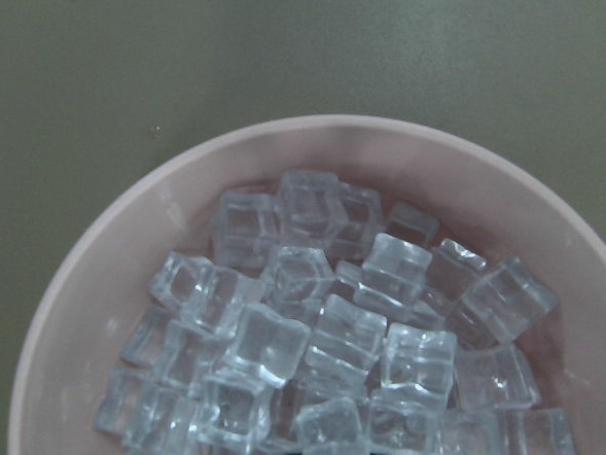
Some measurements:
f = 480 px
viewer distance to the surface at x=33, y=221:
24.7 cm
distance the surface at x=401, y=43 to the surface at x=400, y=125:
12.0 cm
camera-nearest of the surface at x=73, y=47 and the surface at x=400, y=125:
the surface at x=400, y=125
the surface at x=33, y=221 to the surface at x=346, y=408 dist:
18.6 cm
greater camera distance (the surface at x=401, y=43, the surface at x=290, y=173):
the surface at x=401, y=43
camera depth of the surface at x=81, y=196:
24.7 cm
